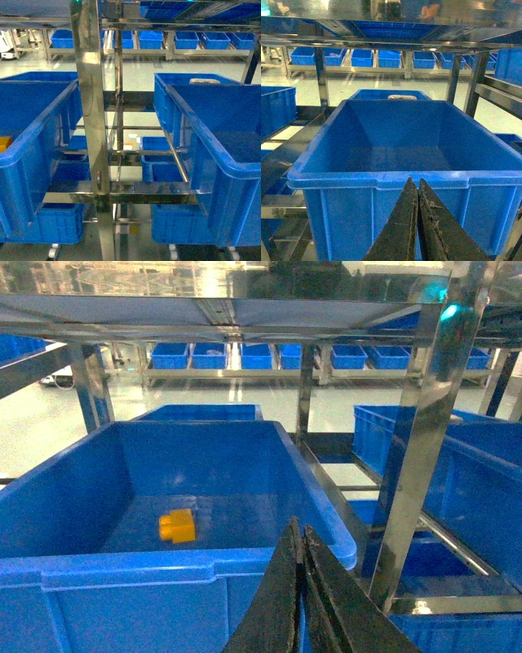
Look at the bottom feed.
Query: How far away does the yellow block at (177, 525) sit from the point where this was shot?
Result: 55.7 cm
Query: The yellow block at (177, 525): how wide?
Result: 6.0 cm
